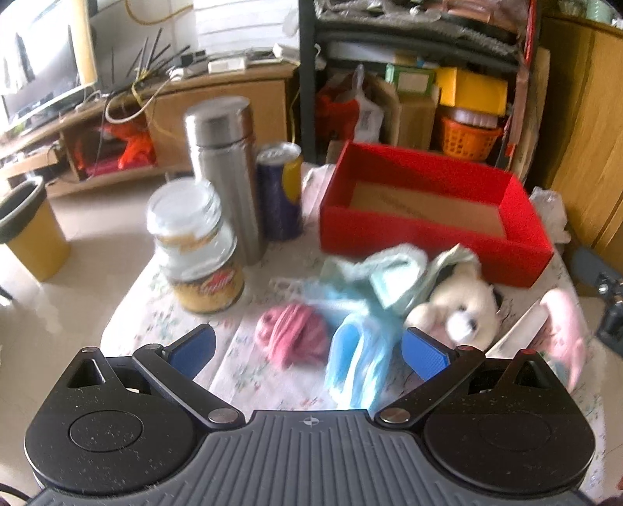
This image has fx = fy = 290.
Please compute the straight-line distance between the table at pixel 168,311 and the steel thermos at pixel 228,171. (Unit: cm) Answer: 16.8 cm.
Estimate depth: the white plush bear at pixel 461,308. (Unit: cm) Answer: 22.6 cm.
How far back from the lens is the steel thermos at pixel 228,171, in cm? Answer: 24.9 cm.
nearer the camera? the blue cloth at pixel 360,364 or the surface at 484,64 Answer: The blue cloth at pixel 360,364.
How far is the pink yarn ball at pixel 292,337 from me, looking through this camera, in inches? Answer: 8.9 in.
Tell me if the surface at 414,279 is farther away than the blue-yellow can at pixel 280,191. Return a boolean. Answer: False
